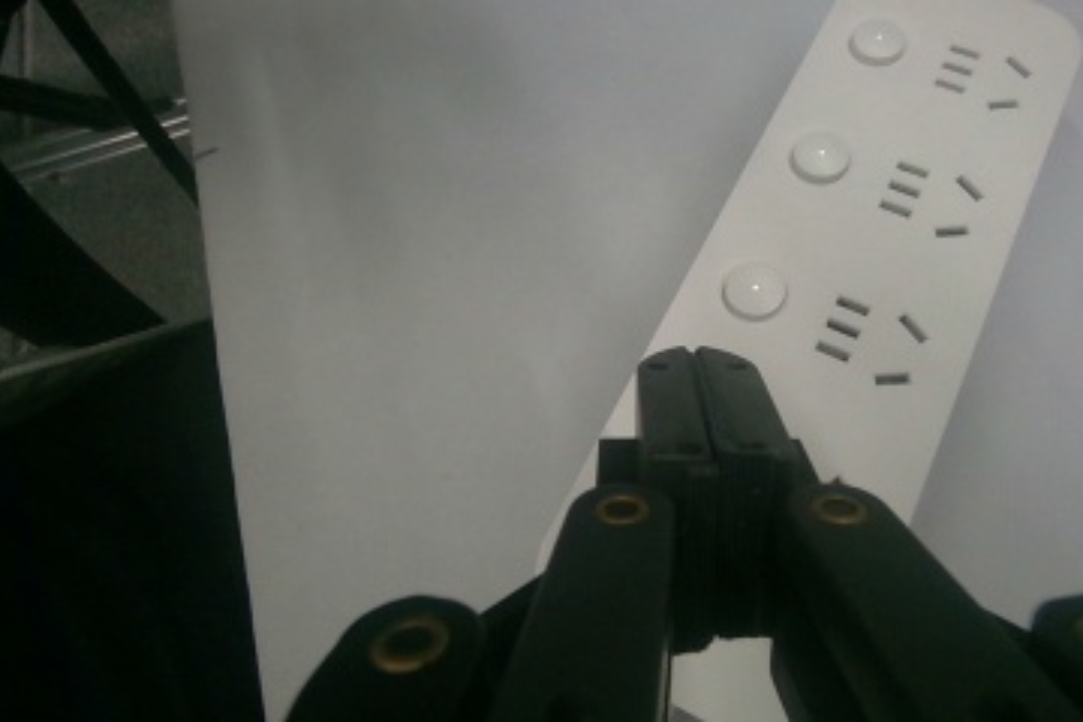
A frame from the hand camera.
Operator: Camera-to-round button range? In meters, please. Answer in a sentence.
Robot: It's about 0.16 m away.
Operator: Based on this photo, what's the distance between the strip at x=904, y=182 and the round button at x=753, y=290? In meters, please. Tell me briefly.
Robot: Close to 0.05 m.
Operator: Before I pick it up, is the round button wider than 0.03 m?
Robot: No
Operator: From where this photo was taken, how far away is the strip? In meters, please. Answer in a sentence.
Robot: It's about 0.17 m away.
